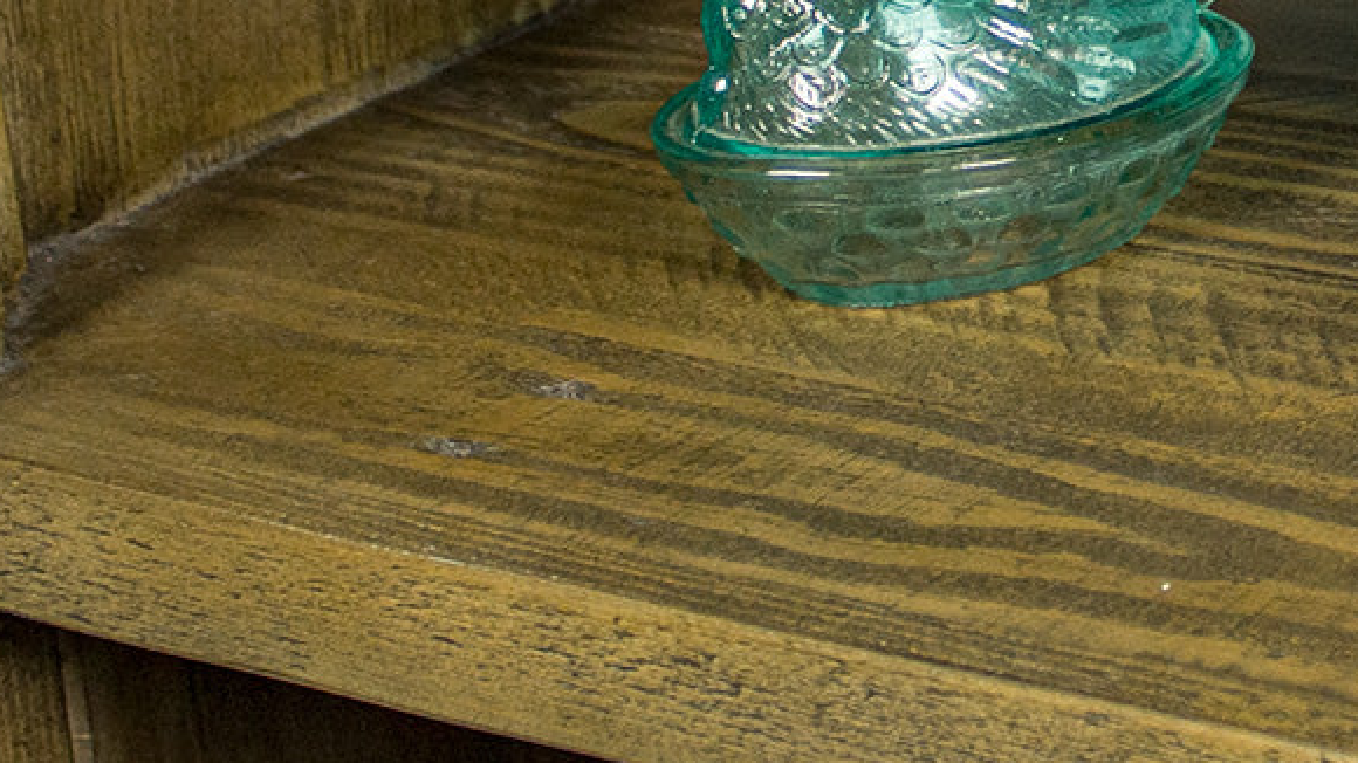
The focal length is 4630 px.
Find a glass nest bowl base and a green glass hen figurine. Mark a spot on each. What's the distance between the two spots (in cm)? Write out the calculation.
Glass nest bowl base: at (954, 193), depth ≈ 99.2 cm
Green glass hen figurine: at (975, 22), depth ≈ 99.6 cm
Gap in the image plane ≈ 3.7 cm
Depth gap = 99.6 − 99.2 = 0.4 cm
Straight-line distance = √(gap in the image plane² + depth gap²) = √(3.7² + 0.4²) = 3.7 cm
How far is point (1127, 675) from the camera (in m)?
0.85
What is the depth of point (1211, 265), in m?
1.03
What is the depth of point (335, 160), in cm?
113.7
